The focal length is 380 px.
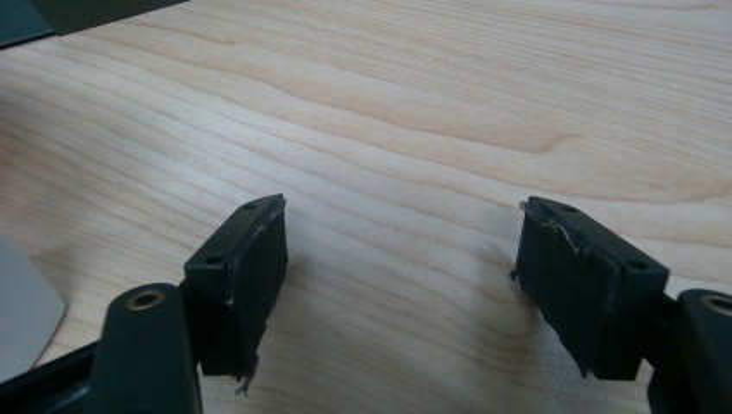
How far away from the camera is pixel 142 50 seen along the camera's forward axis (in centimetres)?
15.2

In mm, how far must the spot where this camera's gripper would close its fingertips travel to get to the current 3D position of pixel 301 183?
33

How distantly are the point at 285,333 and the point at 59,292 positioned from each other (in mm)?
65

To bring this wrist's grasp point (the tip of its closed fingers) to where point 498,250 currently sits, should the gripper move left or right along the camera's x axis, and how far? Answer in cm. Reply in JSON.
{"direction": "right", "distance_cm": 3.0}

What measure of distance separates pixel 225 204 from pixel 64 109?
3.08 inches

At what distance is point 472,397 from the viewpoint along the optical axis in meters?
0.090

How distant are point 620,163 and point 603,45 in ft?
0.199

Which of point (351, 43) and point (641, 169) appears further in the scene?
point (351, 43)

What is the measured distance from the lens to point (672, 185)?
119 mm

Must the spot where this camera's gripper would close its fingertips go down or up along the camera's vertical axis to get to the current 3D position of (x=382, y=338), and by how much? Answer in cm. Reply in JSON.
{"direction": "down", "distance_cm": 2.8}

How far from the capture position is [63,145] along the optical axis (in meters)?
0.128

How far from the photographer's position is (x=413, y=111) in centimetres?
13.5

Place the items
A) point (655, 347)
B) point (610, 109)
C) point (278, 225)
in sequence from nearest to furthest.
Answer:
point (655, 347) < point (278, 225) < point (610, 109)

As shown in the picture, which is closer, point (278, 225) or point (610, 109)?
point (278, 225)

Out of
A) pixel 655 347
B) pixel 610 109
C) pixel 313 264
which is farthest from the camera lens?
pixel 610 109

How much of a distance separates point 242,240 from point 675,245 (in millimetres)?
121

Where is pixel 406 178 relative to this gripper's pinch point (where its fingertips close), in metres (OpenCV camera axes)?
(0.004, -0.015, 0.009)

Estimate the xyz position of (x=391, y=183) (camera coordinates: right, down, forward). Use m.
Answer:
(0.008, -0.007, 0.120)

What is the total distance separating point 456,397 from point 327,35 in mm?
140

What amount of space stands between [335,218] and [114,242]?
6.6cm

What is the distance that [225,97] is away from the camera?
139 mm

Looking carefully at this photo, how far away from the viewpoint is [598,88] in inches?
5.54

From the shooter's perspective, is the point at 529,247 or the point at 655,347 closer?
the point at 655,347

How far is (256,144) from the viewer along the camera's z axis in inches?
5.04

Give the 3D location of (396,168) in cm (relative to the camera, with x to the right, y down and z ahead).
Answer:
(1.0, -1.2, 12.3)

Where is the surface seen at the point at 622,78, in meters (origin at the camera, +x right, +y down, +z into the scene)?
(0.099, -0.049, 0.143)

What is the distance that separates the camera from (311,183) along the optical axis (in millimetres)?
120
